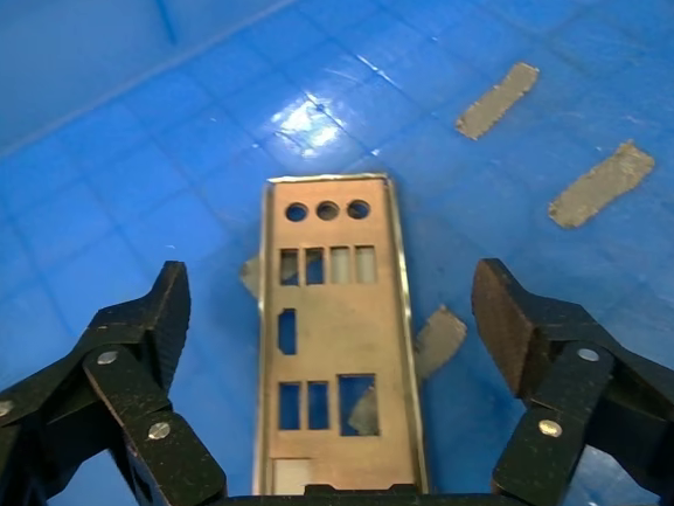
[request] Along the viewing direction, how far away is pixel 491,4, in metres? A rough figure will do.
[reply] 0.32 m from the camera.
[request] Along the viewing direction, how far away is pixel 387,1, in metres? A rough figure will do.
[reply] 0.32 m from the camera.
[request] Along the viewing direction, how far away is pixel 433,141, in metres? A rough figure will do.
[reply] 0.27 m from the camera.
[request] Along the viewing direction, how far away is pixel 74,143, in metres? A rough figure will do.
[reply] 0.28 m from the camera.
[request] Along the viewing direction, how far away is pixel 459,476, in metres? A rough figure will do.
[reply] 0.20 m from the camera.
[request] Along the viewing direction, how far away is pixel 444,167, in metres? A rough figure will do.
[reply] 0.26 m from the camera.
